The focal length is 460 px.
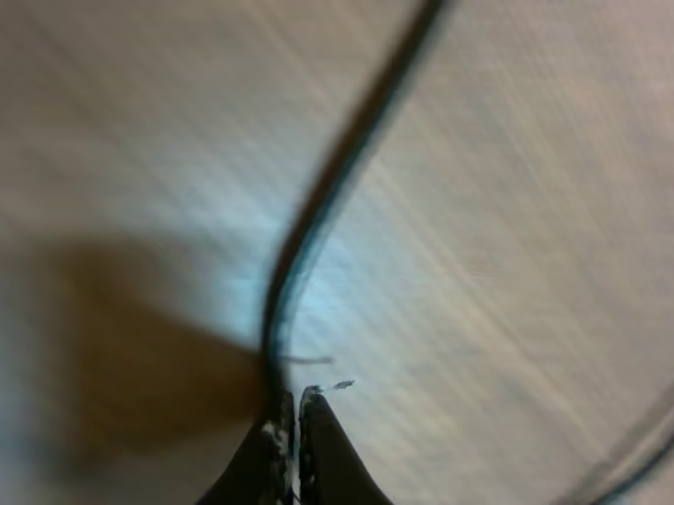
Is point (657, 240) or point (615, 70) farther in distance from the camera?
point (657, 240)

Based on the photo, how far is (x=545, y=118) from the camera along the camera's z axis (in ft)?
0.445

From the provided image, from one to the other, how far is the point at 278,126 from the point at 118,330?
0.054 meters

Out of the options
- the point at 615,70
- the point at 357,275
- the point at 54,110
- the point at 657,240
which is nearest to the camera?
the point at 54,110

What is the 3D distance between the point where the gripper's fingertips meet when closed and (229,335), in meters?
0.022

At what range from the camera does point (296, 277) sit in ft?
0.342

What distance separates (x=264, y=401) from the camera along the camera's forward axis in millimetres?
104

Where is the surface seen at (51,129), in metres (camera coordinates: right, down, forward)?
(-0.051, -0.022, 0.078)

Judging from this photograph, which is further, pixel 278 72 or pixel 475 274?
pixel 475 274

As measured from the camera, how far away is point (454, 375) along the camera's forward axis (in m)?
0.132

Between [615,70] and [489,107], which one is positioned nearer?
[489,107]

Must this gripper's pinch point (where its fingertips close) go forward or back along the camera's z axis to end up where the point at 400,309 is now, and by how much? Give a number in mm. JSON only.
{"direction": "forward", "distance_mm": 25}

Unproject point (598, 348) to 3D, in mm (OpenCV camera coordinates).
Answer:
(89, 33, 161)

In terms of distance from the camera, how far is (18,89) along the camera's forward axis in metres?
0.075

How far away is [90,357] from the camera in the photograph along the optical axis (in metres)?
0.086

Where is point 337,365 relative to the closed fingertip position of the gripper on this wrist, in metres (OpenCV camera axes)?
(0.008, -0.006, 0.018)

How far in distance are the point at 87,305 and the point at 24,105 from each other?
38 millimetres

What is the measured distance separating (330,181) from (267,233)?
1.9 centimetres

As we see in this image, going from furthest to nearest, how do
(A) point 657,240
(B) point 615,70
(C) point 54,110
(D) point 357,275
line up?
(A) point 657,240
(B) point 615,70
(D) point 357,275
(C) point 54,110

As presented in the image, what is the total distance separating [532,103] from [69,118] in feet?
0.386

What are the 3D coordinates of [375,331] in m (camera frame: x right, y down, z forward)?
(0.010, 0.020, 0.117)

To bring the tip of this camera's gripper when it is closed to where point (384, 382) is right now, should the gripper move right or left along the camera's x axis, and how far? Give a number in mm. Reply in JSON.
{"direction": "right", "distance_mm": 20}

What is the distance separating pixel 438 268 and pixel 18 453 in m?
0.103

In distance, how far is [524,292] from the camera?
5.54 inches

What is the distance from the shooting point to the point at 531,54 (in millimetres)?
130

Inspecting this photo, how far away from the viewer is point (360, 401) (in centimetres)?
11.7
